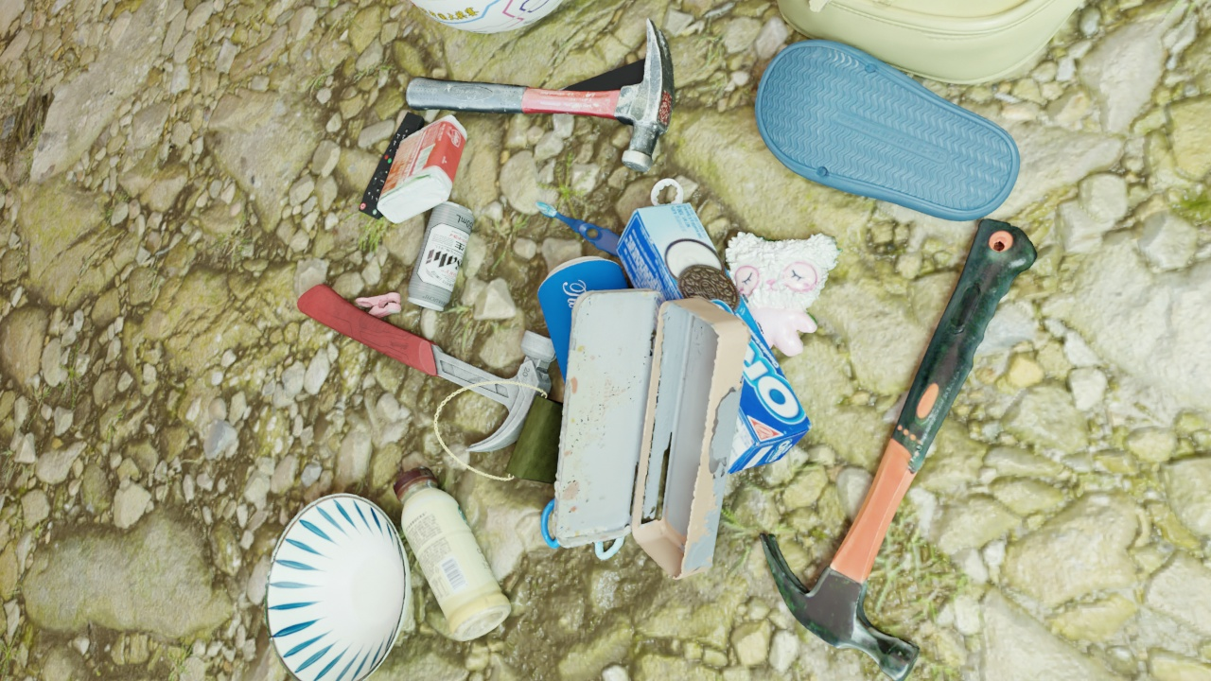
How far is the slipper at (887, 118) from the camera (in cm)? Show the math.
Opposite edges: (762, 77), (1006, 199)
Real size across the line of sight ≈ 21.5 cm
Size in the image = sqrt((1006 - 762)^2 + (199 - 77)^2) = 273 px
Focal length ≈ 870 px
Depth = focal length * real size / size in the image = 870 * 21.5 / 273 = 68.5 cm
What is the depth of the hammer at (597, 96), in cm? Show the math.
Opposite edges: (408, 106), (667, 42)
Real size across the line of sight ≈ 27.2 cm
Size in the image = sqrt((667 - 408)^2 + (106 - 42)^2) = 267 px
Depth = focal length * real size / size in the image = 870 * 27.2 / 267 = 88.6 cm
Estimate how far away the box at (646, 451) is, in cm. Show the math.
Opposite edges: (643, 289), (601, 558)
Real size across the line of sight ≈ 20.5 cm
Size in the image = sqrt((643 - 601)^2 + (558 - 289)^2) = 272 px
Depth = focal length * real size / size in the image = 870 * 20.5 / 272 = 65.6 cm
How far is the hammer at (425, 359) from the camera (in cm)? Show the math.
Opposite edges: (297, 301), (554, 359)
Real size across the line of sight ≈ 26.4 cm
Size in the image = sqrt((554 - 297)^2 + (359 - 301)^2) = 263 px
Depth = focal length * real size / size in the image = 870 * 26.4 / 263 = 87.3 cm
